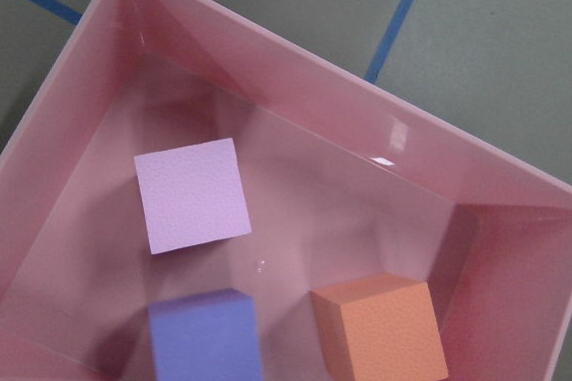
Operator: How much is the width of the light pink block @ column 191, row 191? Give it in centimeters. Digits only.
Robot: 5.9
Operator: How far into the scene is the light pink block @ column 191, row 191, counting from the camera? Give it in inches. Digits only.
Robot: 11.0
